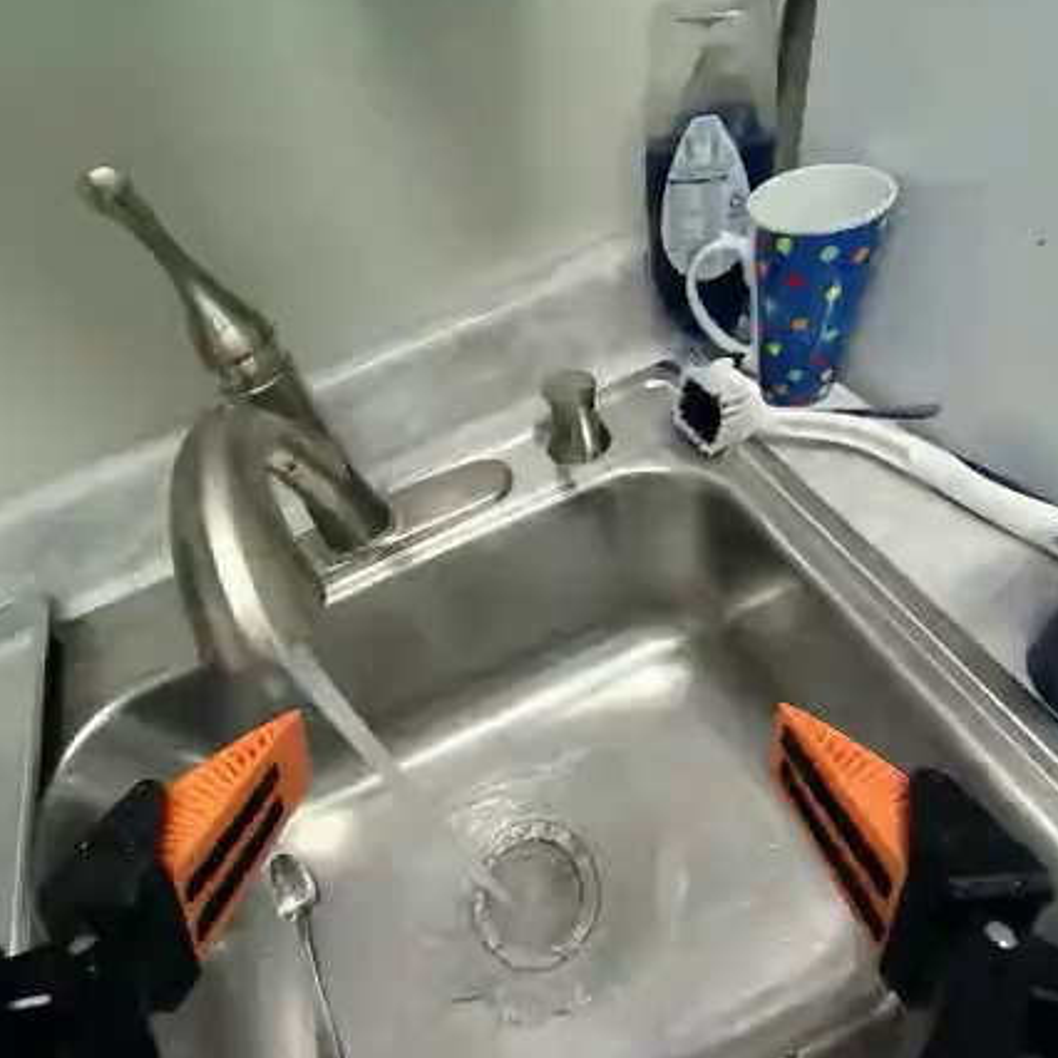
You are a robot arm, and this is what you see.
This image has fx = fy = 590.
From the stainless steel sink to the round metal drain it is 237 mm.
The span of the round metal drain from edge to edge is 103 mm.
